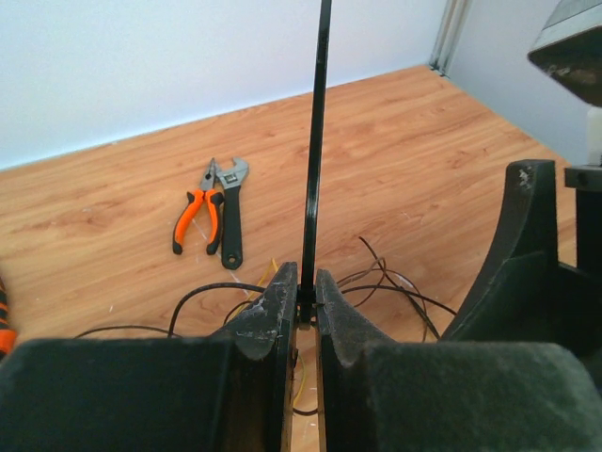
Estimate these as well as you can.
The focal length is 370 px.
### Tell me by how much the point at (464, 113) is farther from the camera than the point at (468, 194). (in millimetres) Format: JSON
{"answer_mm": 140}

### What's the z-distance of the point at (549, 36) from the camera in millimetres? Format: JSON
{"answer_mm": 134}

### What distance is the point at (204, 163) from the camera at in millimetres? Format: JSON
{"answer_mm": 544}

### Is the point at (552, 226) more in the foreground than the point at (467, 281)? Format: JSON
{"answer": true}

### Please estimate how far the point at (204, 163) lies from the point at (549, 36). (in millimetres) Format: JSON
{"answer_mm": 476}

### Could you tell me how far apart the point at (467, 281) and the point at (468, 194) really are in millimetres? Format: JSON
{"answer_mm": 152}

